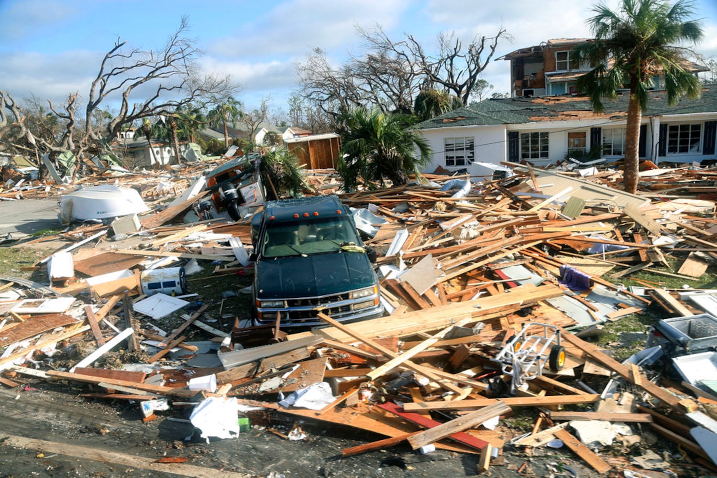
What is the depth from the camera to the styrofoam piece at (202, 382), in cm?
580.9
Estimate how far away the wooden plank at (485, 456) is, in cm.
452.3
